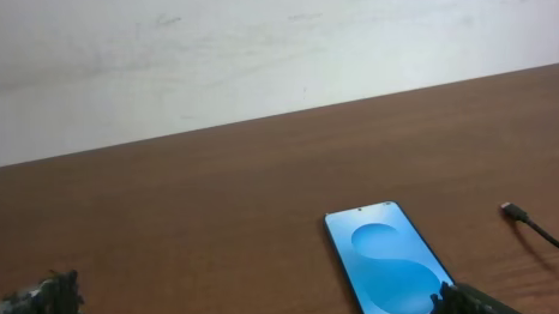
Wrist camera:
**Give the depth of the pale wall at (242, 30) relative to the camera. Report lengths in inches.**
22.4

**Give the depth of point (212, 223) relative to the camera. Report lengths in inches.**
16.0

**Give the depth of point (251, 273) relative to the camera. Report lengths in inches.**
13.2

**Give the depth of point (538, 182) relative to the camera. Report lengths in inches.**
15.7

**Give the depth of point (412, 31) relative to the camera. Report lengths in inches.**
24.1

**Give the depth of point (431, 255) relative to the camera. Report lengths in inches.**
12.6

**How far off is point (56, 284) from whoever took this picture? Report lengths in inches.**
3.5

**Estimate the distance from the camera to point (392, 134). Report lengths in inches.**
20.8

